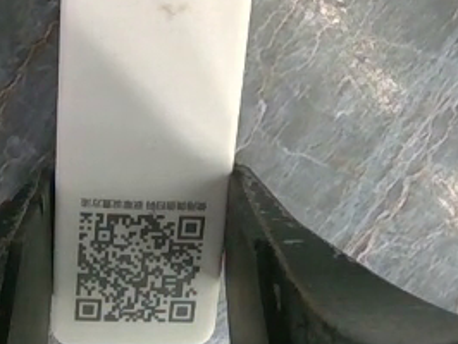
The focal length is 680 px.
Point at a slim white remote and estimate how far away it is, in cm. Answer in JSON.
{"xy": [150, 30], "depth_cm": 12.3}
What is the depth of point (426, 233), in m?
0.171
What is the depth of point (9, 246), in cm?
10.0
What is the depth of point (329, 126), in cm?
15.8
